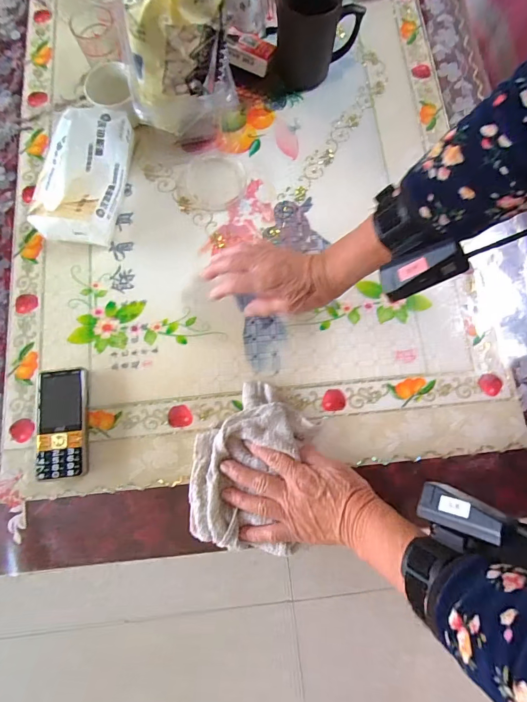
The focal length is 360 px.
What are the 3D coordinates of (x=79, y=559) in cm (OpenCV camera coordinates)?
(-20.7, 23.5, 41.1)

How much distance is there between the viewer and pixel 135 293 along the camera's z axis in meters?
0.481

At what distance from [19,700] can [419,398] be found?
3.337 ft

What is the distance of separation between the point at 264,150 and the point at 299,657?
1.001 metres

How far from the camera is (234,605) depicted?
2.597ft

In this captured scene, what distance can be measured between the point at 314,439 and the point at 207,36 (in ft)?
1.605

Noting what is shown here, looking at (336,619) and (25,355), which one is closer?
(25,355)

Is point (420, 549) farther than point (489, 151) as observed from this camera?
Yes

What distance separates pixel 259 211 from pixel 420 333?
27.5 centimetres

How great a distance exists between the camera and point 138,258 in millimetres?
492

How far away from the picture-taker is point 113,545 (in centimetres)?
41.1

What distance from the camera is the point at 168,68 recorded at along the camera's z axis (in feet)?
1.425

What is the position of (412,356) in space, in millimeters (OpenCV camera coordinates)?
(189, 7, 464)

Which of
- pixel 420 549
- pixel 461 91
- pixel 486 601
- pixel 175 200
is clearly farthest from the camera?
pixel 461 91

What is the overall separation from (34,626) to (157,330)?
2.572 feet

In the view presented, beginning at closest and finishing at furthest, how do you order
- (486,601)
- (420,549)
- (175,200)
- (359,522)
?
(486,601) < (420,549) < (359,522) < (175,200)

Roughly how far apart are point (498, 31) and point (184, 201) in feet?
3.844

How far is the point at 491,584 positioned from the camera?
23.9 centimetres

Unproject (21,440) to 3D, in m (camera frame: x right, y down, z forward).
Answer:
(-0.292, 0.108, 0.441)

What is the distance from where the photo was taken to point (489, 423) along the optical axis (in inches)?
17.51

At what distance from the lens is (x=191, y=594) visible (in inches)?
31.53

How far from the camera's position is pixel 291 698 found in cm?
78.8

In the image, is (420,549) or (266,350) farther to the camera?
(266,350)
